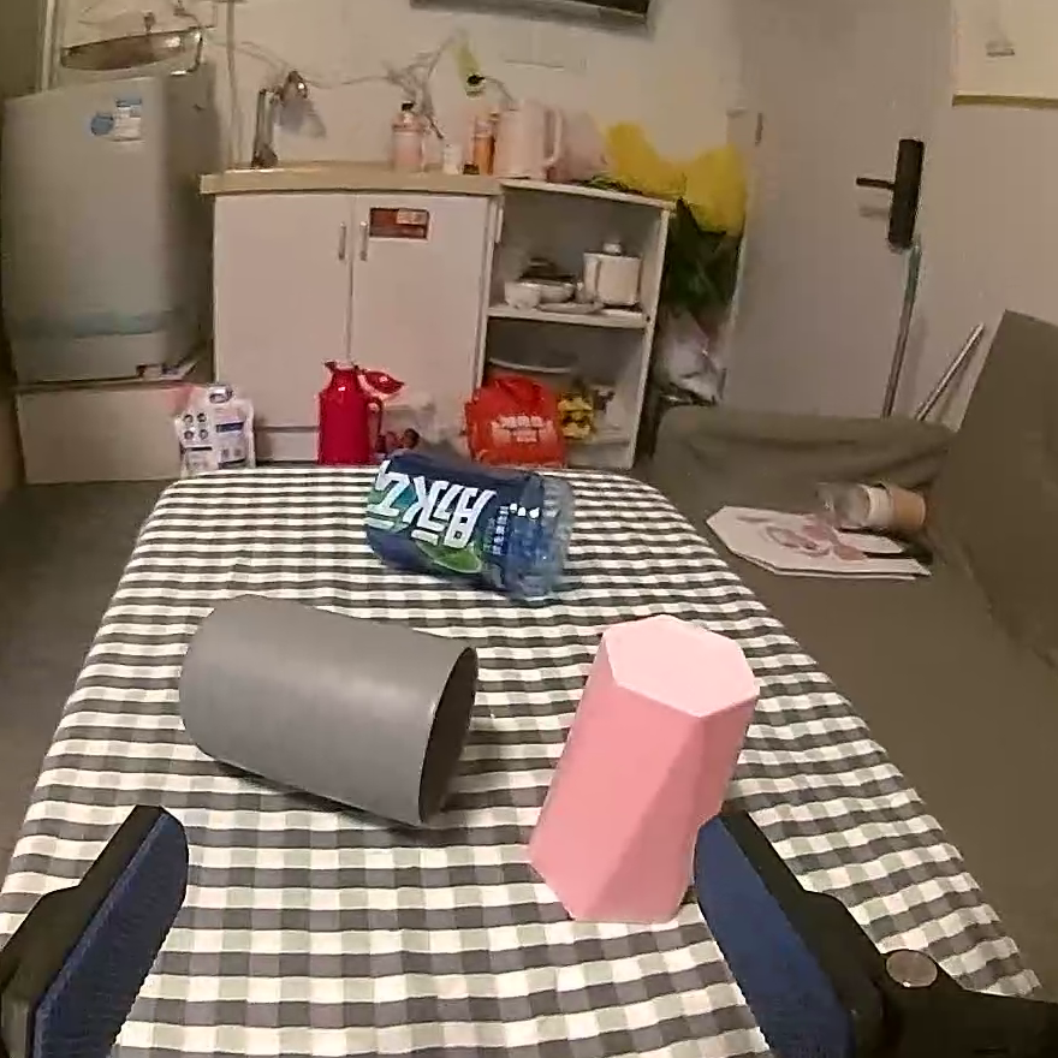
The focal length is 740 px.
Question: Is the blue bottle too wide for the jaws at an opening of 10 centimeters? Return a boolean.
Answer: False

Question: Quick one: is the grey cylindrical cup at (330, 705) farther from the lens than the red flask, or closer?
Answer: Closer.

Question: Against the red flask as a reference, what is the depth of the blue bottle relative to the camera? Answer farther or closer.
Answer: Closer.

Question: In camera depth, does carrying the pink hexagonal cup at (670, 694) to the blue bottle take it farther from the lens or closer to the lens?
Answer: Farther.

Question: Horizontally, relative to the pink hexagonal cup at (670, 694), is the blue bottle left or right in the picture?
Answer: Left.

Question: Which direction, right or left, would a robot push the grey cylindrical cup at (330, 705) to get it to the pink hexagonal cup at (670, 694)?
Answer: Right.

